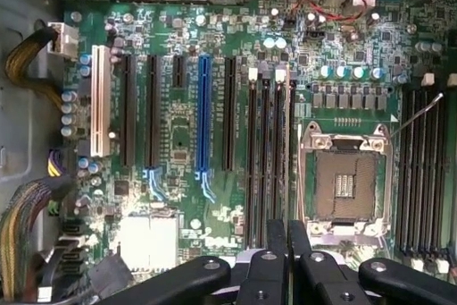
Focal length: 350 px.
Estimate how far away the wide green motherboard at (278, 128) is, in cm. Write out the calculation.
Actual span: about 31.6 cm
Edges: (67, 142), (456, 118)
Span in pixels = sqrt((456 - 67)^2 + (142 - 118)^2) = 390 px
Distance from the camera = focal length * actual span / span in pixels = 350 * 31.6 / 390 = 28.4 cm
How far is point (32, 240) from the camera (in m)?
0.27
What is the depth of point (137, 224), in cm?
28.0
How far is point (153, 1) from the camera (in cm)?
27.7
